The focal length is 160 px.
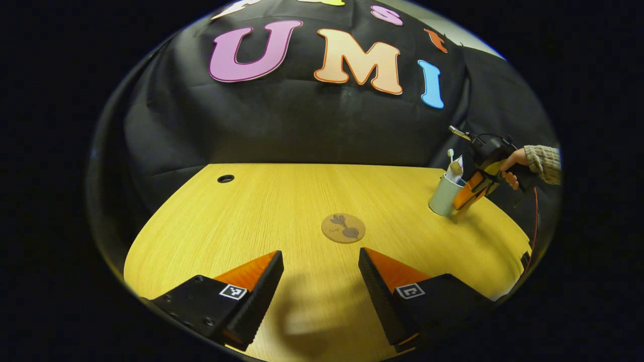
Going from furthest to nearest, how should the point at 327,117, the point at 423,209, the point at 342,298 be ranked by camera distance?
the point at 327,117 → the point at 423,209 → the point at 342,298

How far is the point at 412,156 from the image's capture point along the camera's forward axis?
630 mm

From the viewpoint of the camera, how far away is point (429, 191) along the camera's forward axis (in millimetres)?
449

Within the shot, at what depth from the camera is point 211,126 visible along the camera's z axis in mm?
407

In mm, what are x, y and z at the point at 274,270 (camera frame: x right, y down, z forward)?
(-40, 83, 115)

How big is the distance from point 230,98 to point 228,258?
496mm

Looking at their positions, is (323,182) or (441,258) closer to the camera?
(441,258)

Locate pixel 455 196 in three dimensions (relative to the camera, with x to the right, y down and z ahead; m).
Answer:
(0.327, 0.034, 0.295)

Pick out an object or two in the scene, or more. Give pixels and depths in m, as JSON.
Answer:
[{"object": "cup", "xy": [445, 196], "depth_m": 0.317}, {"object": "pale wooden desktop", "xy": [282, 211], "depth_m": 0.320}, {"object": "round coaster", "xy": [343, 228], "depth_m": 0.288}, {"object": "black cloth wall", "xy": [302, 125], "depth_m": 0.483}]

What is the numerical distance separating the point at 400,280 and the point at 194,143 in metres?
0.650

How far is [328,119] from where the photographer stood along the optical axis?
1.596 feet

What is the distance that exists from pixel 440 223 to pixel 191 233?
53.9 cm

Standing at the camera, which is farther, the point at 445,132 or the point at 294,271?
the point at 445,132

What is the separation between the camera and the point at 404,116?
0.522m

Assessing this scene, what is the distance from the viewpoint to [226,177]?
0.417 m

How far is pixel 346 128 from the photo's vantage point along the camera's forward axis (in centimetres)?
51.4

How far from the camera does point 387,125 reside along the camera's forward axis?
0.531 metres

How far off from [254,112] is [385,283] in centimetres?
54.1
